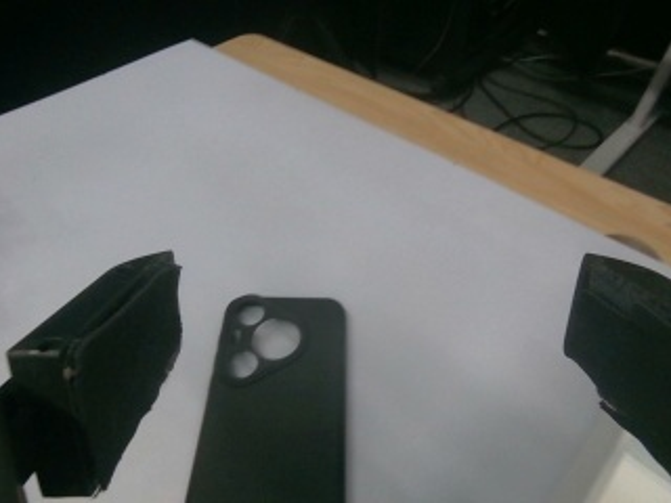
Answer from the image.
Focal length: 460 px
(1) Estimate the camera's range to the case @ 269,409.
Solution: about 0.246m
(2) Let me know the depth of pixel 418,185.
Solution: about 0.386m
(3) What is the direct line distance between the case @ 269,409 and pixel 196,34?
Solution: about 1.328m
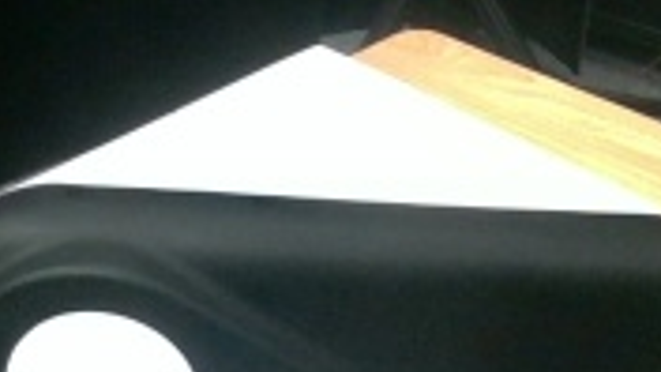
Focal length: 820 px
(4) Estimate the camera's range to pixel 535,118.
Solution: about 0.539m
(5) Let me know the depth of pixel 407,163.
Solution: about 0.475m
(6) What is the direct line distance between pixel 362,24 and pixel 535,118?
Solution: about 1.104m
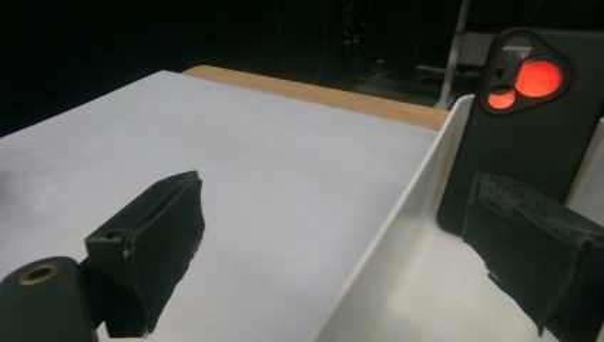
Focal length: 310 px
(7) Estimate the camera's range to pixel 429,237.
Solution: about 0.260m
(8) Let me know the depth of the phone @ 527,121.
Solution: about 0.226m
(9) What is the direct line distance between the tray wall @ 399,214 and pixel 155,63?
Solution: about 1.403m
